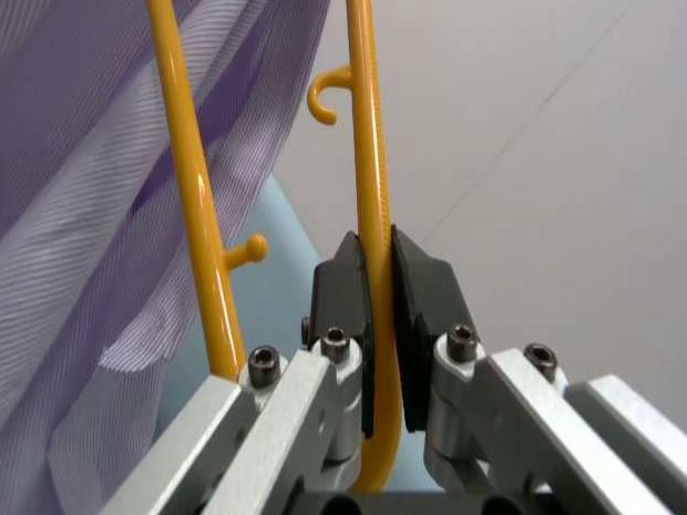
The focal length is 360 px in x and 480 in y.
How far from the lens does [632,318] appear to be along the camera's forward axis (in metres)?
0.567

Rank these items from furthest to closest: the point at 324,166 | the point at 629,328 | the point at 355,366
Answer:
the point at 324,166
the point at 629,328
the point at 355,366

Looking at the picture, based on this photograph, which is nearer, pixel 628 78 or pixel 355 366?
pixel 355 366

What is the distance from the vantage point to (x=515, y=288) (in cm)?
64.0

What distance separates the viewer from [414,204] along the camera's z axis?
739 mm

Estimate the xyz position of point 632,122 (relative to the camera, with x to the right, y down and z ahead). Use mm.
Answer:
(499, -175, 628)

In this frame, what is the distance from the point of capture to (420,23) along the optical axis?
2.599 ft

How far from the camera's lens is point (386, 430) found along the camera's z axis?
0.392 ft

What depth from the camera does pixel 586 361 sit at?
575mm

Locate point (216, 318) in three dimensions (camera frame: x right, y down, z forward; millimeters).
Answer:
(-41, 15, 118)

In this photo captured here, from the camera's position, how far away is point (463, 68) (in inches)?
29.91

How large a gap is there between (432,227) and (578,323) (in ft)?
0.899

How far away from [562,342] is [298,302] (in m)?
0.457

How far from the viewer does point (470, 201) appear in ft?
2.305

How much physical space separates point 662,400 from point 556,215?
25.6 centimetres

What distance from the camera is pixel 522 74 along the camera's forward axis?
2.334 ft

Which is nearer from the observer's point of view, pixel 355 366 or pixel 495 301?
pixel 355 366

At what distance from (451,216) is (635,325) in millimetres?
316

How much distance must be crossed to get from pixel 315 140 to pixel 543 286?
51.8cm

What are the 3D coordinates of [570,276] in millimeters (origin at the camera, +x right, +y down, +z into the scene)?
(383, 24, 613)

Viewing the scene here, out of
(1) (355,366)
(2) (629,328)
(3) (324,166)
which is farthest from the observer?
(3) (324,166)

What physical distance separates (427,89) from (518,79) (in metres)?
0.176
